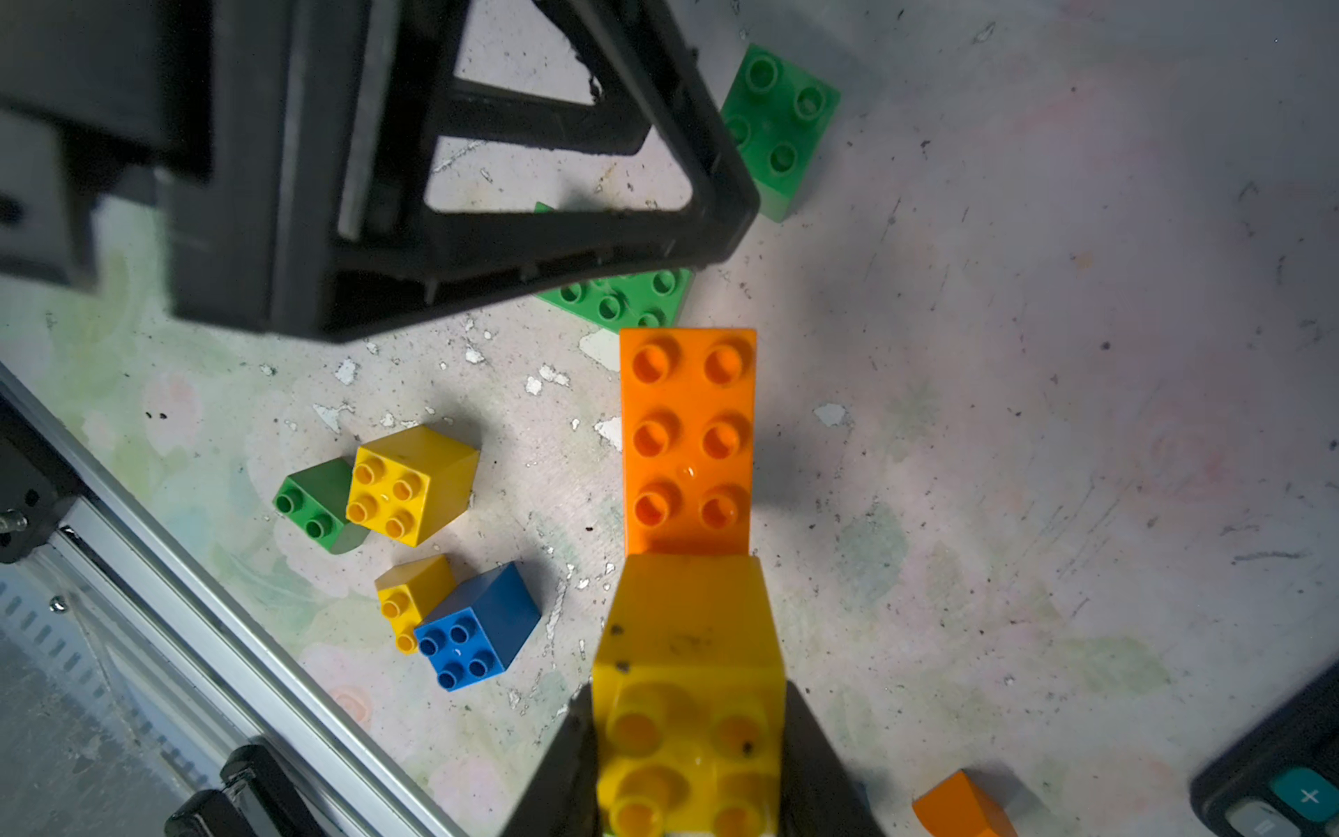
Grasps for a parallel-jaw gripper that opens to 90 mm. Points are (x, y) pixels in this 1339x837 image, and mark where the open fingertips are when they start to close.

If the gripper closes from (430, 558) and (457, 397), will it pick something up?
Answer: Yes

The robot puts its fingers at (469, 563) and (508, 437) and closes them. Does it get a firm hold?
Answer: No

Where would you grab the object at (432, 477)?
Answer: [[402, 550], [455, 391]]

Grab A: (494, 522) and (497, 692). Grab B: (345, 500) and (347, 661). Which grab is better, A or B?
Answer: A

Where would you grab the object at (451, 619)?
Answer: [[370, 595], [543, 623]]

